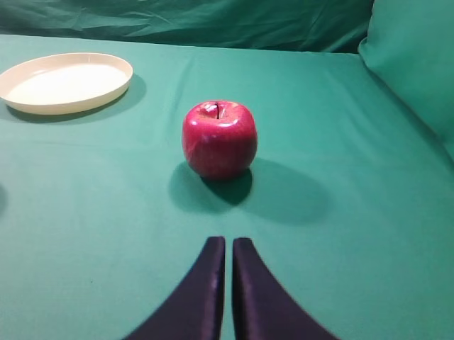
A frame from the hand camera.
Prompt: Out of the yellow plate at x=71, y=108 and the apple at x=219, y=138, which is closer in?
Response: apple

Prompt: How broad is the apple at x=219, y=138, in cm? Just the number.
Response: 6.1

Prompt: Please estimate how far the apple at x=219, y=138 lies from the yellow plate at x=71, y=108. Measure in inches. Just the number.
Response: 8.3

